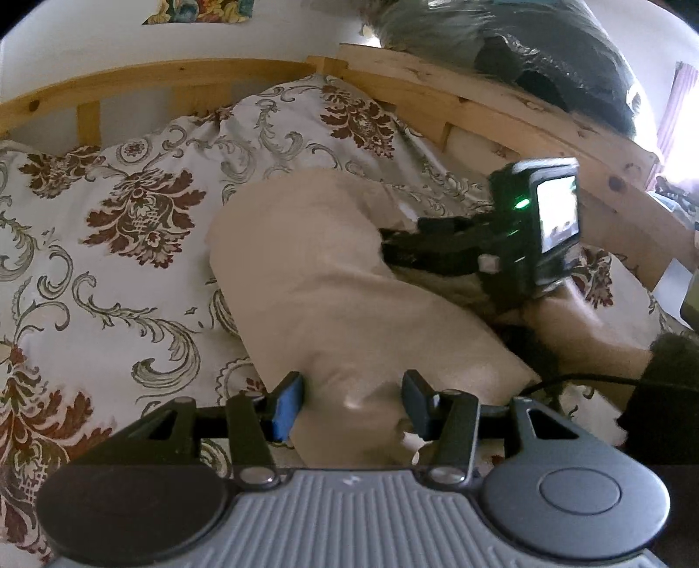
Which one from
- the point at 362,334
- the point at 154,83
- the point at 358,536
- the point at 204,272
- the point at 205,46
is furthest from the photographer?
the point at 205,46

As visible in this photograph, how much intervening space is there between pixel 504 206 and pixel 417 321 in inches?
3.63

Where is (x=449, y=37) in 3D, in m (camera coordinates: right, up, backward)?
(0.158, 0.434, -0.382)

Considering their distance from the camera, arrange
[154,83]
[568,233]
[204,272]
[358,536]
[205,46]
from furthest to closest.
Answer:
1. [205,46]
2. [154,83]
3. [204,272]
4. [568,233]
5. [358,536]

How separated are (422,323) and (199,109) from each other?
59.4cm

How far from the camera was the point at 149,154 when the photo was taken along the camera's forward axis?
1.297ft

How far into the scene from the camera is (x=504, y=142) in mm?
445

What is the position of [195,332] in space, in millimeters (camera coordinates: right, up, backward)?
(-131, -25, -246)

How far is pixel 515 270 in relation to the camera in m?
0.19

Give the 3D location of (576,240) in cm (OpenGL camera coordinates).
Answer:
(16.9, 4.7, -20.1)

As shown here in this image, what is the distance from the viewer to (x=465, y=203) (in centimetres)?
45.4

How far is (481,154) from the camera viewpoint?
1.655 ft

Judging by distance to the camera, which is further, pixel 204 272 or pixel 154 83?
pixel 154 83

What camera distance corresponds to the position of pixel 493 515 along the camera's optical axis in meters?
0.04

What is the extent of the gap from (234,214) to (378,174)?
0.911 feet

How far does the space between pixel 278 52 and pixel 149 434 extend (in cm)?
78.4

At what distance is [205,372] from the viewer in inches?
8.56

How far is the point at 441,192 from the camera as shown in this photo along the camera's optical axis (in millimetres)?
476

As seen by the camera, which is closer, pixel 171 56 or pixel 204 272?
pixel 204 272

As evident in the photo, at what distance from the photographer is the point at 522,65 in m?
0.34

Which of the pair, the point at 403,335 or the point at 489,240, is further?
the point at 489,240

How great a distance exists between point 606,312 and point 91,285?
1.810ft

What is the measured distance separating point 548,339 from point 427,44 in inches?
20.67
